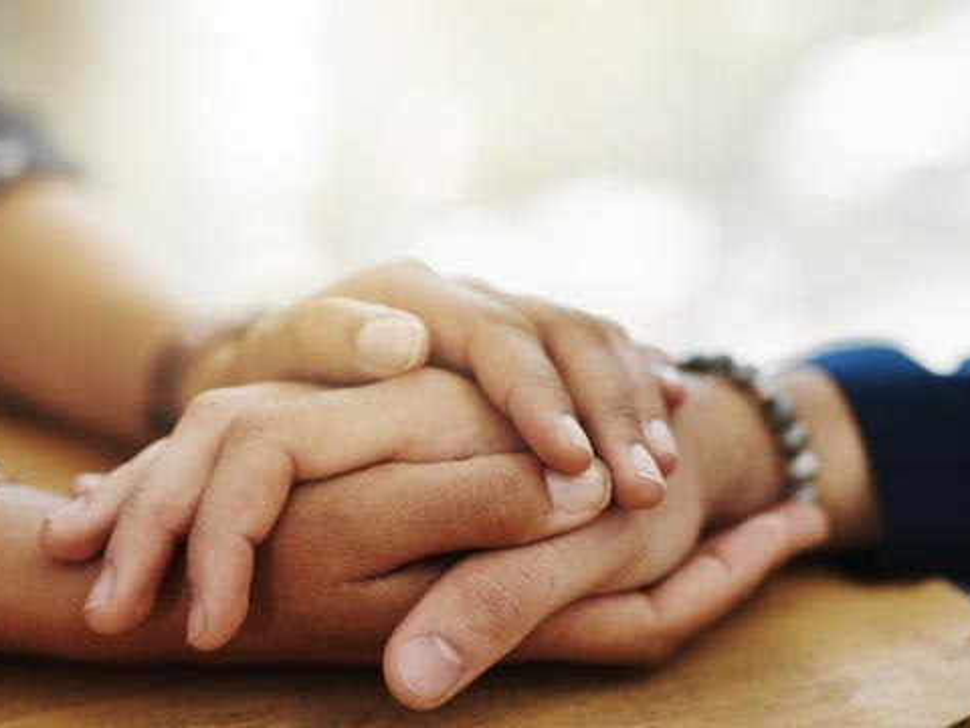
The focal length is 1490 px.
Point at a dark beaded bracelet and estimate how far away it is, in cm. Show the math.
Pixel: (772, 417)
Edge pixels: (718, 354), (817, 496)
Apparent size = √((817 - 718)² + (496 - 354)²) = 173 px
Actual size ≈ 5.1 cm
Depth = focal length · actual size / apparent size = 1490 · 5.1 / 173 = 43.9 cm
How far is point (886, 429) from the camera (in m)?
0.45
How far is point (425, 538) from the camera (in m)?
0.36
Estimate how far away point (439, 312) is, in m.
0.41
